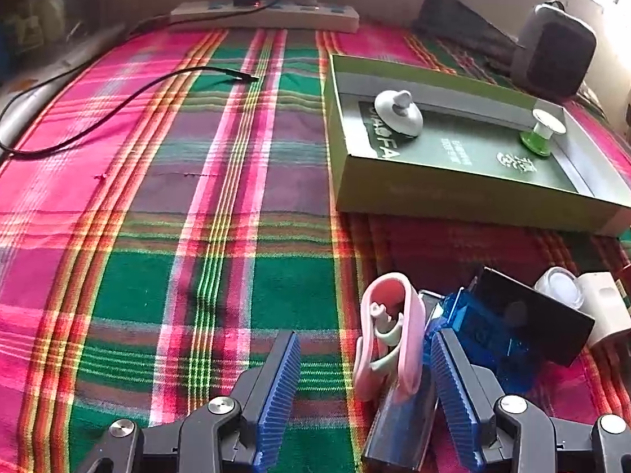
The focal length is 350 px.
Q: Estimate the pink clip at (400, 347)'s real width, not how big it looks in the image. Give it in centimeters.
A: Probably around 2.2cm.
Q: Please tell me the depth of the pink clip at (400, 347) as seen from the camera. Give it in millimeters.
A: Somewhere near 117mm.
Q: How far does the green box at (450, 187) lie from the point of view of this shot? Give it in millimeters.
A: Estimated at 173mm.
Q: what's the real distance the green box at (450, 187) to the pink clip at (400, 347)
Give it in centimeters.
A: Roughly 9.2cm in a straight line.
